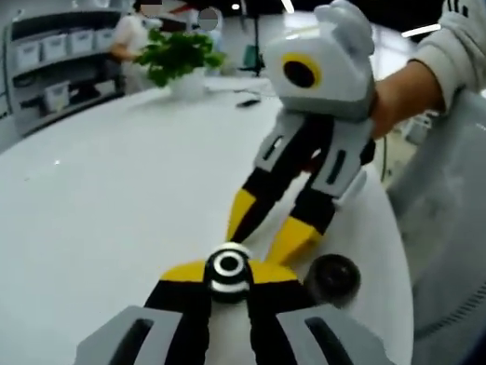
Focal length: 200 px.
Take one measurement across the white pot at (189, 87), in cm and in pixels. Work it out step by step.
Real span ≈ 13.3 cm
Opposite edges: (173, 95), (204, 80)
Span in the image = √((204 − 173)² + (95 − 80)²) = 34 px
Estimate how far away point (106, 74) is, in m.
2.26
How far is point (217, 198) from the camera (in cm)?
21.5
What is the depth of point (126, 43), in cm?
119.1
